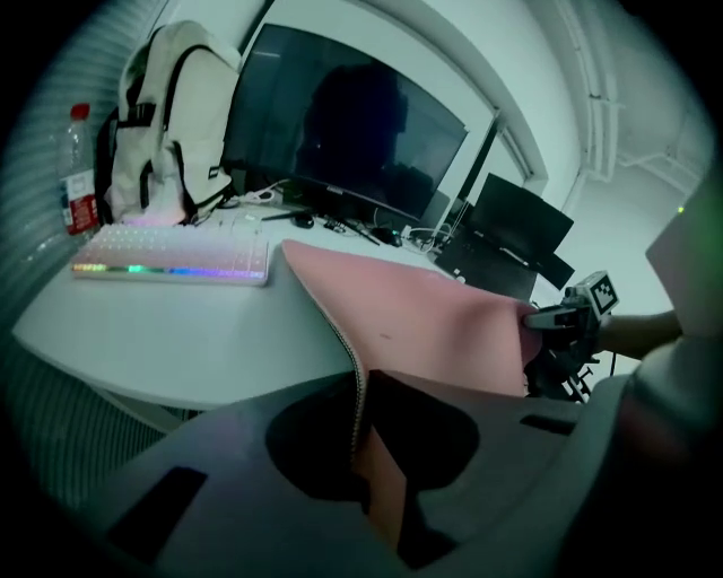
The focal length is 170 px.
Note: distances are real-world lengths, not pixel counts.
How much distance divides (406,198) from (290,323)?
501 millimetres

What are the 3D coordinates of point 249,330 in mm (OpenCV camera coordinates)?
(-115, 44, 151)

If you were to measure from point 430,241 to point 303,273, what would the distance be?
678 mm

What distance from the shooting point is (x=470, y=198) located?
1029 millimetres

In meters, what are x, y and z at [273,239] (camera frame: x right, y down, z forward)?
(-0.178, -0.094, 0.313)

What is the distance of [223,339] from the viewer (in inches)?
5.16

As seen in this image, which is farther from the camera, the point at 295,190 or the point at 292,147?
the point at 295,190

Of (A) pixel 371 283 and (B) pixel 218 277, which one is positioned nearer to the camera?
(B) pixel 218 277

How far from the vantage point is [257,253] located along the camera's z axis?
0.214m

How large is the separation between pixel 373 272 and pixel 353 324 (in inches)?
5.27

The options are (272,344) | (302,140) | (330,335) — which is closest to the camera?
(272,344)

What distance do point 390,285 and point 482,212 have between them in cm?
60.4

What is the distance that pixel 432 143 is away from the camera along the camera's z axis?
1.276 ft

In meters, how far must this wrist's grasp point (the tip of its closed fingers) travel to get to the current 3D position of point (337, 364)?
0.066

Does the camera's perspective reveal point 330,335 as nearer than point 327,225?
Yes

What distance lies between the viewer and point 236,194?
1.225 ft

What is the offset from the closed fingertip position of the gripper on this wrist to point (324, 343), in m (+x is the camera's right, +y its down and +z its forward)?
(-0.049, 0.007, 0.065)

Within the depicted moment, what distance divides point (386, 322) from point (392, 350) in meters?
0.041

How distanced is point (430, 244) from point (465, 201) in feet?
2.245

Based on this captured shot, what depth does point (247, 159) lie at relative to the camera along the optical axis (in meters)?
0.306

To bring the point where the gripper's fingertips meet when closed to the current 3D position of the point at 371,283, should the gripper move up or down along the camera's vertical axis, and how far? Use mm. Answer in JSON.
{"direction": "up", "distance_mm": 58}

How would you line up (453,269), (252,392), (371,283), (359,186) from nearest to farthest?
(252,392)
(371,283)
(359,186)
(453,269)

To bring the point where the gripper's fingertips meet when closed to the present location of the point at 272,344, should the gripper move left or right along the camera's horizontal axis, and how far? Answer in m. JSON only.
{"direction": "left", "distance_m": 0.095}

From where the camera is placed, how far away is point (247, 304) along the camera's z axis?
17.4 centimetres

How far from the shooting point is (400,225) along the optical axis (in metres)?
0.711

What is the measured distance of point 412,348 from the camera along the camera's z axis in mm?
185

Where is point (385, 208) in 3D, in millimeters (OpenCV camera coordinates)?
(71, -247, 505)
